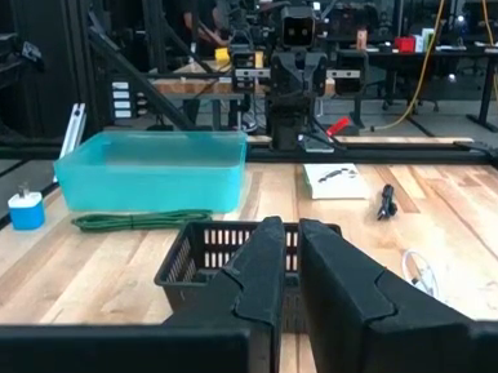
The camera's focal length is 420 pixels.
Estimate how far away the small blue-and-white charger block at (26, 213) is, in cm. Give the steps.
Real span ≈ 4.4 cm
Opposite edges: (25, 195), (28, 230)
Span in pixels = √((28 - 25)² + (230 - 195)²) = 35 px
Depth = focal length × real span / span in pixels = 420 × 4.4 / 35 = 52.8 cm
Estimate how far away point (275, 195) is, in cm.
62.2
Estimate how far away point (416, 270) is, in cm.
43.5
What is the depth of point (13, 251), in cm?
47.6
